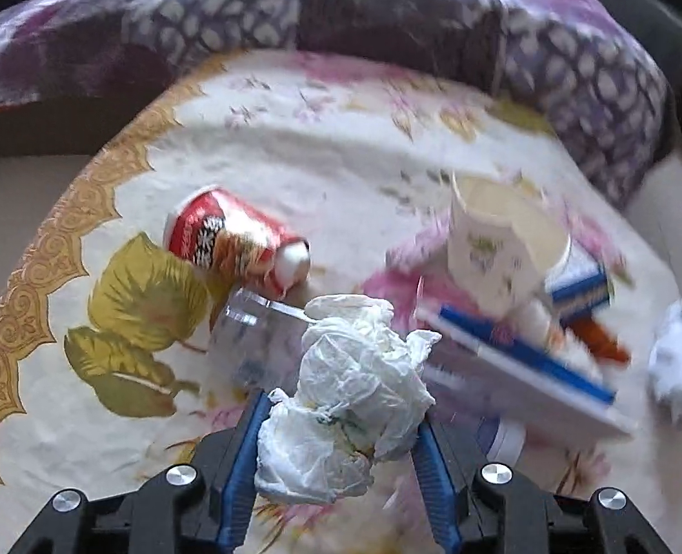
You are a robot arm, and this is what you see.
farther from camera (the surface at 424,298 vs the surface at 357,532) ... the surface at 424,298
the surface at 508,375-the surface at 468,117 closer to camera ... the surface at 508,375
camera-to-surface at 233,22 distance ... 0.451 metres
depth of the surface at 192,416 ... 0.220 metres
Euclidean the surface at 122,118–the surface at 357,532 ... 0.725 metres
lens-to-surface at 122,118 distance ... 0.604 metres
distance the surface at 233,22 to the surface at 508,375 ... 0.535 metres
